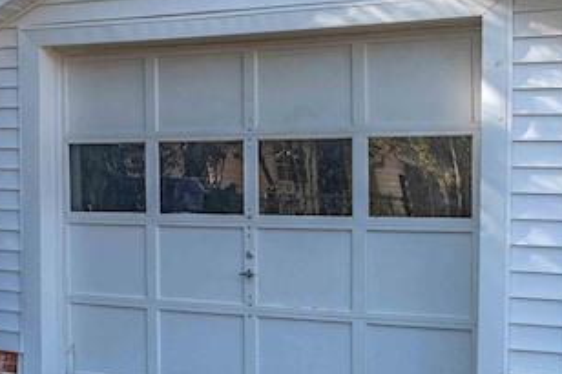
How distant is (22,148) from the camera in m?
6.09

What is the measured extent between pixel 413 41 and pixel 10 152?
287 cm

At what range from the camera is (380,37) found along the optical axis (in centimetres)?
542

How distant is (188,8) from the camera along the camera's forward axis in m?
5.66

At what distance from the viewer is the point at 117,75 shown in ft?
20.0

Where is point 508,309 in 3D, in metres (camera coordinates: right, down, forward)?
(1.25, 0.67, 5.04)

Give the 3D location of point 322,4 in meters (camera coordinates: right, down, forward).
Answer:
(0.24, -1.09, 5.32)

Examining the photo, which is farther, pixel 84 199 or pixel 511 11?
pixel 84 199

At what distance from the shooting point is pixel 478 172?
5.19 meters

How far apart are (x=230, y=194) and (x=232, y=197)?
0.03 meters

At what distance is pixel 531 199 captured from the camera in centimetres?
499

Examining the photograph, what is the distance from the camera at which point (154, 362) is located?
239 inches

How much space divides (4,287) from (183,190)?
4.83 feet

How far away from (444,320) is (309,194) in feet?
3.66

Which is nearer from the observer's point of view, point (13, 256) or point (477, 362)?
point (477, 362)

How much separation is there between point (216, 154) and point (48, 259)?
1419mm

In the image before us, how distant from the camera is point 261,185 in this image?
226 inches

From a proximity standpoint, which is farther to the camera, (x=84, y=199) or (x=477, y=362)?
(x=84, y=199)

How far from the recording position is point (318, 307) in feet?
18.5

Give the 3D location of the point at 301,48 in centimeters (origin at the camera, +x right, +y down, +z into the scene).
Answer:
(13, -87, 560)

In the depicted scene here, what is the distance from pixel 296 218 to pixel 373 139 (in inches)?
27.6
